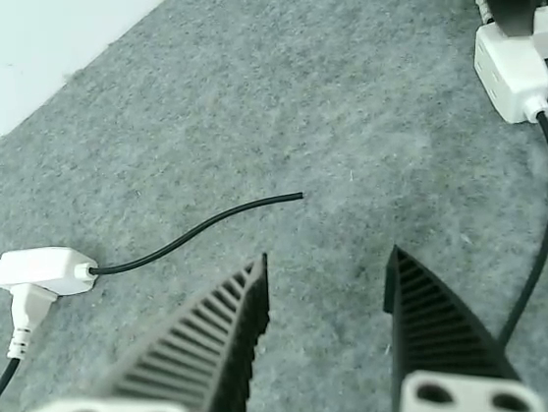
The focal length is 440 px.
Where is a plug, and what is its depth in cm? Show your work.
Pixel: (514, 75)
Opposite edges: (484, 86), (541, 57)
Span in the image = √((541 − 484)² + (86 − 57)²) = 64 px
Actual span ≈ 3.1 cm
Distance from the camera = focal length × actual span / span in the image = 440 × 3.1 / 64 = 21.3 cm
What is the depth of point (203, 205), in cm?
27.0
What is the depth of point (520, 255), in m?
0.191
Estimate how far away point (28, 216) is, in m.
0.323
